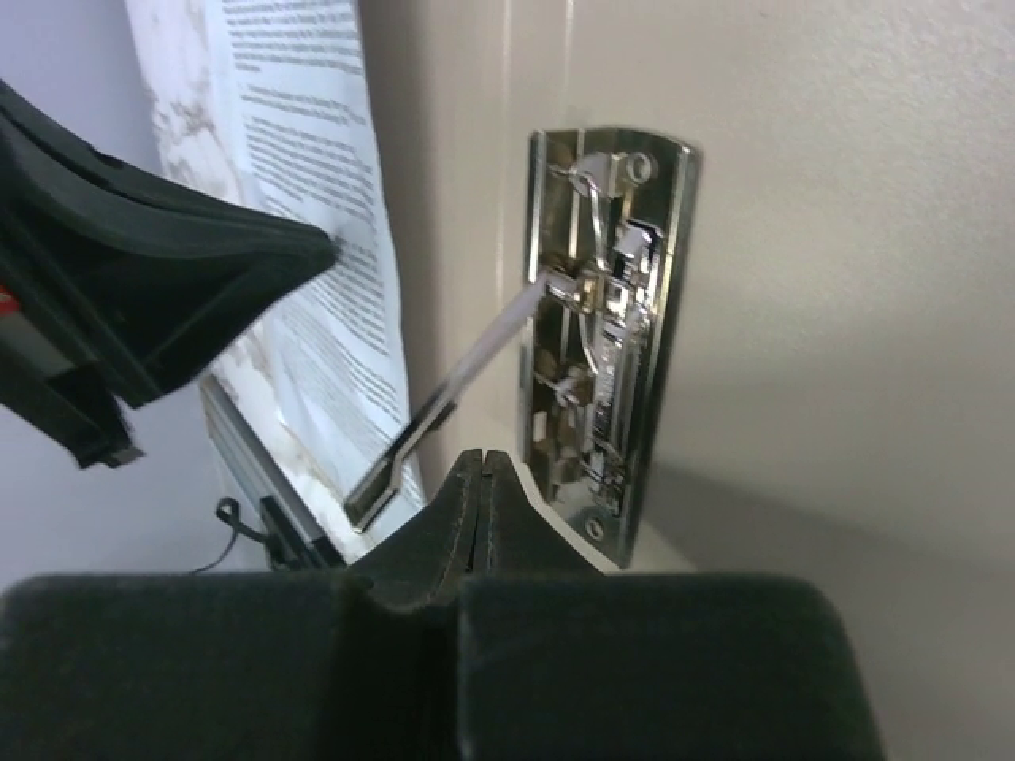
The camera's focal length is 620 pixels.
Query: Estimate the actual length of the metal clip located at 611,191.
Result: I'd guess 9.7 cm.
Query: Let me check the distance from the metal clip located at 611,191 to the paper located at 256,83.
Result: roughly 22.0 cm
Query: I'd like to know which is nearer the camera: the metal clip located at 611,191 or the paper located at 256,83.
Result: The metal clip, by the look of it.
